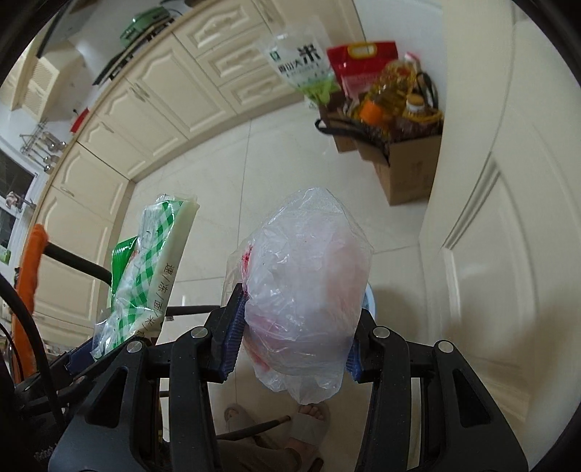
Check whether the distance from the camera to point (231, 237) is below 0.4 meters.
No.
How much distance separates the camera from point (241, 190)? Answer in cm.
~102 centimeters.
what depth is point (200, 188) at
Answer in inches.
~46 inches.
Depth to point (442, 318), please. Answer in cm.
~38 centimeters.
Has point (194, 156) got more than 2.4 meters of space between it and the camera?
No.
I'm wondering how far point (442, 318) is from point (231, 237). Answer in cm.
~82 centimeters.
